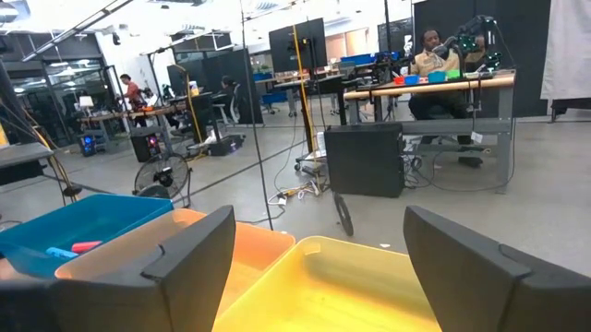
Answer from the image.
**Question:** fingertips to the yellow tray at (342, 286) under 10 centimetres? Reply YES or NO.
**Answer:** NO

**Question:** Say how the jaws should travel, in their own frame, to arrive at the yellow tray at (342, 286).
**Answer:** 4.7 centimetres to the right, 19.5 centimetres down and 18.0 centimetres forward

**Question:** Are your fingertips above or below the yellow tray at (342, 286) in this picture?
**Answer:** above

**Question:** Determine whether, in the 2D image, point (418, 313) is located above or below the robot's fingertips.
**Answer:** below

